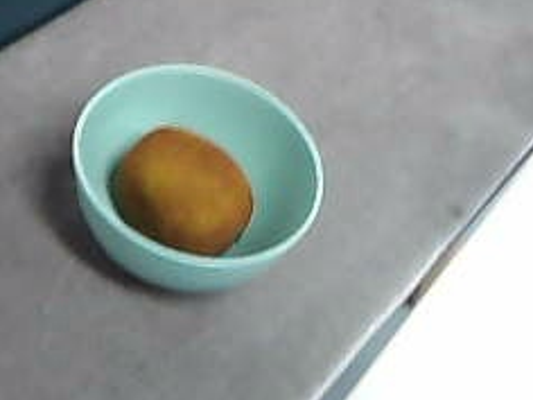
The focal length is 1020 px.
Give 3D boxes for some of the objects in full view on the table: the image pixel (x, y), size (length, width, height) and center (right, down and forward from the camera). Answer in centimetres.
mint green bowl: [281, 159]; [11.8, 11.6, 5.0]; [-3.7, -0.4, 50.9] cm

